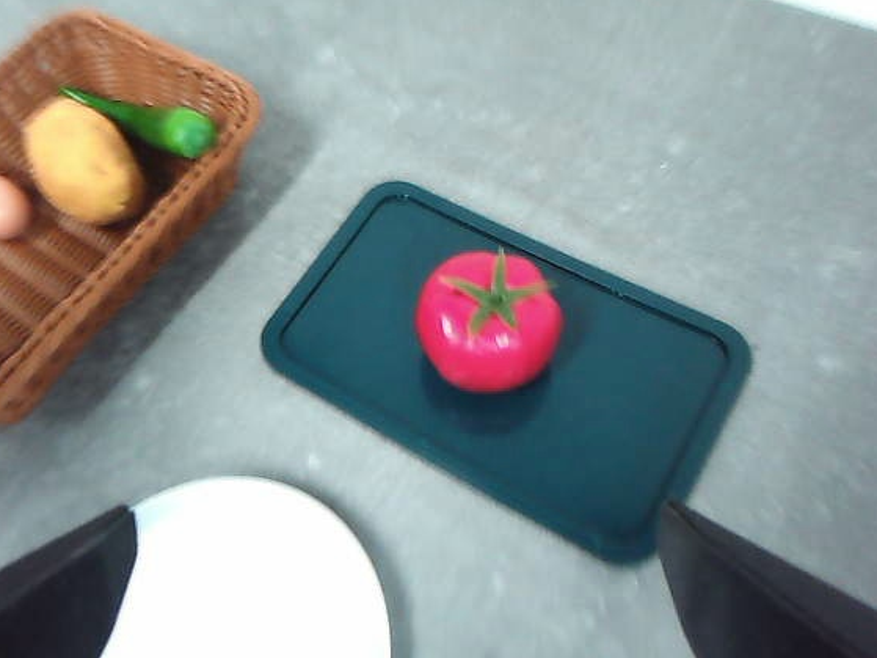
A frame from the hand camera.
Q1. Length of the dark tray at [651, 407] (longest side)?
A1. Approx. 0.266 m.

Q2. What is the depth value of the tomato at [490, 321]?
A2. Approx. 0.369 m.

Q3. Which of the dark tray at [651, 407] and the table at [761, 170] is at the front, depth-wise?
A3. The dark tray.

